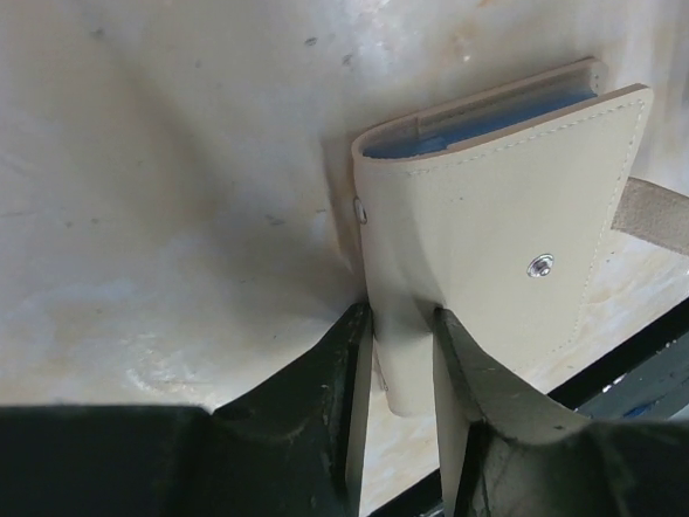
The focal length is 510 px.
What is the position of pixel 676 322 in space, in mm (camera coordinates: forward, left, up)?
(272, -192, -37)

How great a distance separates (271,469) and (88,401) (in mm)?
101

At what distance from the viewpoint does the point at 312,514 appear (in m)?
0.066

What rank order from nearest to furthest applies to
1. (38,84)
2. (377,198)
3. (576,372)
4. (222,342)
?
(38,84), (377,198), (222,342), (576,372)

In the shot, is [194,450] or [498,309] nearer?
[194,450]

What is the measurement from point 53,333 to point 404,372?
0.094m

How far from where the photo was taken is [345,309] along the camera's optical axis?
14.8 cm

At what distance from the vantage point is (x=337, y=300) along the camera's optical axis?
0.472 ft

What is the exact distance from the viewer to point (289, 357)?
0.493 ft

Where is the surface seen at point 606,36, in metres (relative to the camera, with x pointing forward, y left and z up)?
(0.125, -0.069, 0.058)

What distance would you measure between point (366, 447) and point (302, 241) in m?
0.112

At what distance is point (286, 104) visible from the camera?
0.104 m

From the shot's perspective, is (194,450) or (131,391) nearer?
(194,450)

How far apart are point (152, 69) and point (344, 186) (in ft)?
0.157

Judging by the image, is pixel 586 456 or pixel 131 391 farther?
pixel 131 391

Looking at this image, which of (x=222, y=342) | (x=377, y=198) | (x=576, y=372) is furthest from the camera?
(x=576, y=372)

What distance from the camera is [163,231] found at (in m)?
0.111

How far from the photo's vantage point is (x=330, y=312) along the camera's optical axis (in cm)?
14.6

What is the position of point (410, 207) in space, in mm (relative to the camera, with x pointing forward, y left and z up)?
(116, -15, 12)

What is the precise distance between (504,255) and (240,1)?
90mm

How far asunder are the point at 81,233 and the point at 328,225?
53 mm

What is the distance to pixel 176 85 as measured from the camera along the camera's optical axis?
94 millimetres

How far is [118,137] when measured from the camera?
96 millimetres
